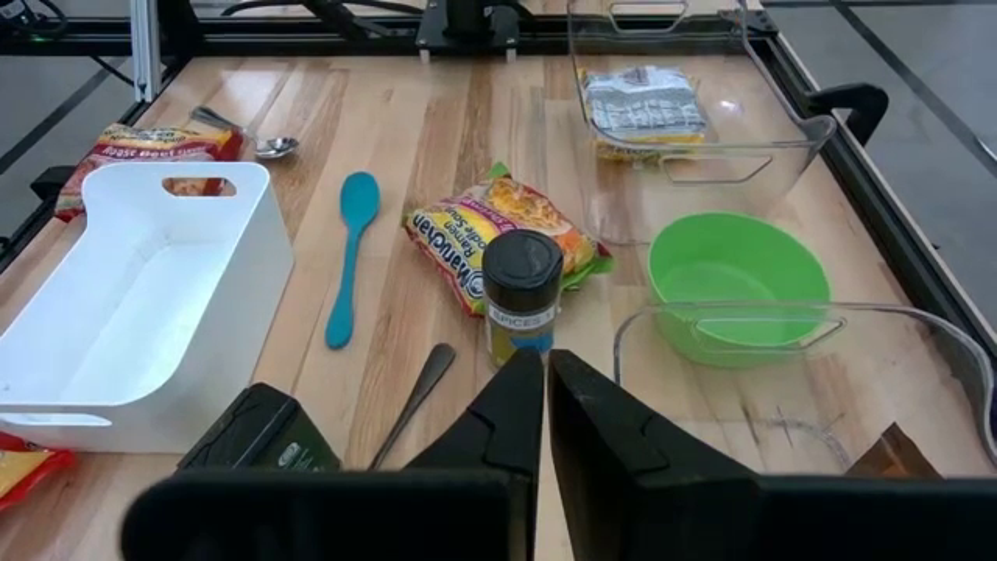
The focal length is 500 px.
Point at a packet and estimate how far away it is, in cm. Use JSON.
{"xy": [452, 226], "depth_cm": 38.1}
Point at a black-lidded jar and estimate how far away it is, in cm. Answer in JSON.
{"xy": [524, 257], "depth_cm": 27.4}
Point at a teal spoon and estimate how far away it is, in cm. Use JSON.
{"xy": [359, 195], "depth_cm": 45.4}
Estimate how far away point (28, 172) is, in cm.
194.4
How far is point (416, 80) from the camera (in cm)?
60.5
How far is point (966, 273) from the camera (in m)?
1.58
